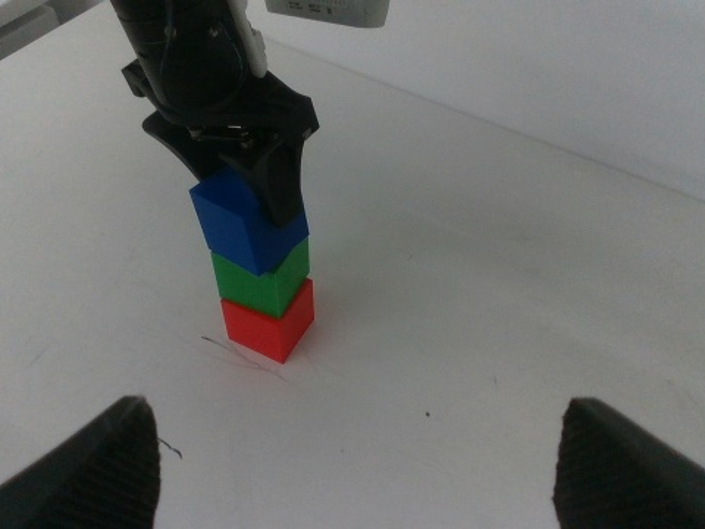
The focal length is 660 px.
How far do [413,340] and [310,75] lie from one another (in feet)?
1.25

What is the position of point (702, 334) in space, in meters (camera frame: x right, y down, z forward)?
(0.280, 0.056, 0.547)

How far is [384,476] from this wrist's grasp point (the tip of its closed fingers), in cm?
35.5

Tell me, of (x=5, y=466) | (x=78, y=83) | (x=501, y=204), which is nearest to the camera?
(x=5, y=466)

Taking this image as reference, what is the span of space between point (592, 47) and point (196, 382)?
1.481 feet

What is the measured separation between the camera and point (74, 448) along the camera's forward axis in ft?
0.30

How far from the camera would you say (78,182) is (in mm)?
633

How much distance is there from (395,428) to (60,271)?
0.32m

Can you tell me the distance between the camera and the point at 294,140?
1.138ft

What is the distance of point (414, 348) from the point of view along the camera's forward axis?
52.5 centimetres

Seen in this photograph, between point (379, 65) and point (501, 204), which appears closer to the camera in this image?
point (501, 204)

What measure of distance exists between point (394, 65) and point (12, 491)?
71.0 cm

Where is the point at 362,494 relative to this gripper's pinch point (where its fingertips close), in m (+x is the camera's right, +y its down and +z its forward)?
(0.004, 0.123, 0.328)

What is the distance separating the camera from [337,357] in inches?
20.34

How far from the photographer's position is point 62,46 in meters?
0.79

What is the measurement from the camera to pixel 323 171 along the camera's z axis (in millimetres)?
660

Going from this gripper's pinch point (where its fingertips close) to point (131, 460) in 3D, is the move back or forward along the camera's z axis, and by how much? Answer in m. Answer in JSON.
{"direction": "back", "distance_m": 0.019}

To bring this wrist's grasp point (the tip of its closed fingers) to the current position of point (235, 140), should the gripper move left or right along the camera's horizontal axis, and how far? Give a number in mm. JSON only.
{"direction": "left", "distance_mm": 64}

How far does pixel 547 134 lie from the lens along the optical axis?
2.266 ft

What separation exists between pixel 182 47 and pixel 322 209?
0.32 metres

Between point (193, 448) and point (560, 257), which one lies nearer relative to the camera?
point (193, 448)

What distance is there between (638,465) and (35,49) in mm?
857

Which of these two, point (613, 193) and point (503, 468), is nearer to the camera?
point (503, 468)

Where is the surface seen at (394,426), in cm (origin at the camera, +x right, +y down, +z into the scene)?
(3.0, 11.7, 48.1)

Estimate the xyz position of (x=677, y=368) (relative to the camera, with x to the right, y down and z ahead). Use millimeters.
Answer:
(250, 80, 524)

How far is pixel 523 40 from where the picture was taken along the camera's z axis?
2.094ft

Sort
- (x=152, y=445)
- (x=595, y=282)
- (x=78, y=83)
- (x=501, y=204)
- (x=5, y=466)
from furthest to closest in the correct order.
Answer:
(x=78, y=83)
(x=501, y=204)
(x=595, y=282)
(x=5, y=466)
(x=152, y=445)
